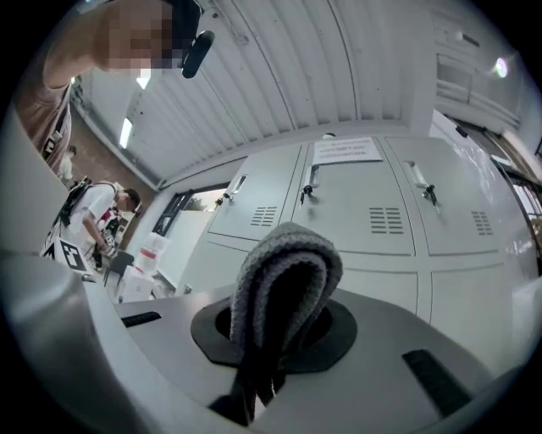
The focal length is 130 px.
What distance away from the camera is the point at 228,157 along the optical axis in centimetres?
183.4

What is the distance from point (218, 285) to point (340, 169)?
0.455 meters

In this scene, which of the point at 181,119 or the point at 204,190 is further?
the point at 204,190

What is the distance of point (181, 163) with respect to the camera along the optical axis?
8.346ft

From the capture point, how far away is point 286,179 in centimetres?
40.2

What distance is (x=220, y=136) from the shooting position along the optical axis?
1760 millimetres

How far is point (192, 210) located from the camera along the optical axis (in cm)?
229.8

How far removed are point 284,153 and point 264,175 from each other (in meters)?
0.148

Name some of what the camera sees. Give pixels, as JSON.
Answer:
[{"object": "folded grey knitted cloth", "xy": [284, 263]}]

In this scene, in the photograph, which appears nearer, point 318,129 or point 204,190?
point 318,129

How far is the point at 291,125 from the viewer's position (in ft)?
4.517

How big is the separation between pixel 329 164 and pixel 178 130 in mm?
2783

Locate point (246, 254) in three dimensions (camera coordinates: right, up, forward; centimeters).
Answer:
(-7.1, -9.6, 30.0)

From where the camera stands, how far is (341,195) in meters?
0.288

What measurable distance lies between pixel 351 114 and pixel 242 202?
154.7 centimetres

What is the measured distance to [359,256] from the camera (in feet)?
0.661

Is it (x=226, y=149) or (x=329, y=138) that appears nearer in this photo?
(x=329, y=138)

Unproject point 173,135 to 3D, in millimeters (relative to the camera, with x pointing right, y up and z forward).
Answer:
(-1997, 1573, 1863)
